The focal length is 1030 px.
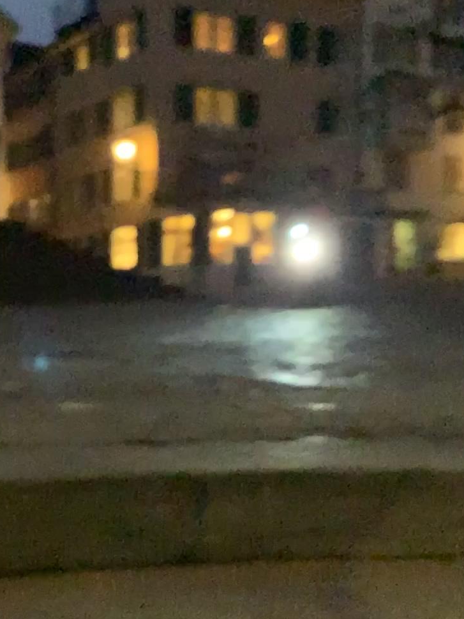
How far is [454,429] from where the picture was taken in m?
2.20

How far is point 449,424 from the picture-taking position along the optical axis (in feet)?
7.36

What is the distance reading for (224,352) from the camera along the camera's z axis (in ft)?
13.5

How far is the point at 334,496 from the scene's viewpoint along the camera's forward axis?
6.01ft

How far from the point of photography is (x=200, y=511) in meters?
1.78

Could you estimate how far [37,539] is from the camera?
166 cm

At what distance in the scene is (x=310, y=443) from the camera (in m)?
1.90

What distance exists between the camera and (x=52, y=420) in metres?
2.25

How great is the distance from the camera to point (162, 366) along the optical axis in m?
3.68
